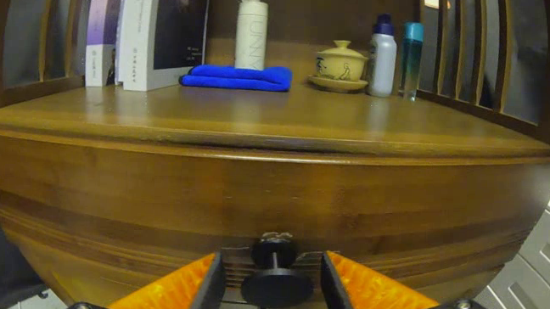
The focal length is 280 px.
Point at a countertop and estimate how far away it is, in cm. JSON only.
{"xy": [263, 124], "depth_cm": 16.8}
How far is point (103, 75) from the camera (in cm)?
30.8
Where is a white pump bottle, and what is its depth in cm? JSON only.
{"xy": [252, 26], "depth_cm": 35.1}
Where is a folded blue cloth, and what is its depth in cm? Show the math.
Position in the image: (237, 78)
Edge pixels: (182, 76), (292, 79)
Size in pixels = sqrt((292 - 182)**2 + (79 - 76)**2) = 110 px
True size ~ 13.9 cm
Depth = focal length * true size / size in pixels = 280 * 13.9 / 110 = 35.4 cm
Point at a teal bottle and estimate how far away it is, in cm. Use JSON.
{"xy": [412, 59], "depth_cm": 37.8}
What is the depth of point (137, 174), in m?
0.137
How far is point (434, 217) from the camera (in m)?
0.150
